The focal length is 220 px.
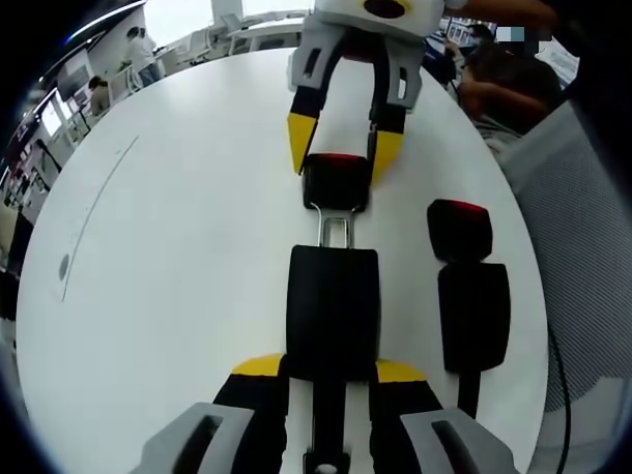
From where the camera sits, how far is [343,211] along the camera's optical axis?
0.544 ft

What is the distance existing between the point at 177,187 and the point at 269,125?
0.122m

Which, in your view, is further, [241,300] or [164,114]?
[164,114]

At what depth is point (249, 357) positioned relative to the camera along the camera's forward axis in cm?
12.0

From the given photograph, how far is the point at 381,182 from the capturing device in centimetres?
18.4

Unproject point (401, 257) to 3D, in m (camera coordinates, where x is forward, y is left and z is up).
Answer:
(0.151, -0.062, -0.014)

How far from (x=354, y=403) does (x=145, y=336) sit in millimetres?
163

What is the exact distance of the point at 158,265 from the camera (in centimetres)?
14.9

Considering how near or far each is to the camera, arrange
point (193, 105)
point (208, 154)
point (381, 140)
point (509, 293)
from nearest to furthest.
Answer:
point (509, 293) → point (381, 140) → point (208, 154) → point (193, 105)

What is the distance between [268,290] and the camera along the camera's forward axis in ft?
0.462

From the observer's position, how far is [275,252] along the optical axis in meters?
0.154

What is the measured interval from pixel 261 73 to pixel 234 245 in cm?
36.6

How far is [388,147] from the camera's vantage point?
155mm

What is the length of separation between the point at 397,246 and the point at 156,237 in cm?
20.5

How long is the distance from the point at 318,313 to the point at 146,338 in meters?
0.142

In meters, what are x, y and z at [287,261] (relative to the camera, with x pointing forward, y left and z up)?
(0.150, 0.020, -0.017)

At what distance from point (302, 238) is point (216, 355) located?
0.338ft

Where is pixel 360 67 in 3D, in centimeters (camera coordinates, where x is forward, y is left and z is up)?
(34.0, -8.3, 34.5)

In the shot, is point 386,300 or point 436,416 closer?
point 436,416

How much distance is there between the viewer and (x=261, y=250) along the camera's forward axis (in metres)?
0.154

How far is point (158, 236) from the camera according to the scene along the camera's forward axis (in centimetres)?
16.2

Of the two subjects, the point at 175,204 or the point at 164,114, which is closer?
the point at 175,204

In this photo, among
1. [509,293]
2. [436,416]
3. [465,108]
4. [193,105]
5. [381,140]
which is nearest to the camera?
[436,416]
